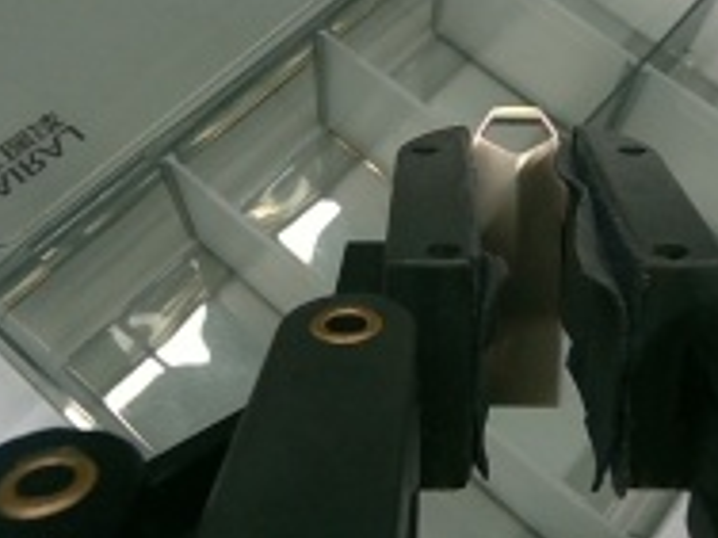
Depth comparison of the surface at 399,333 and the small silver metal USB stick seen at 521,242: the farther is the small silver metal USB stick seen at 521,242.
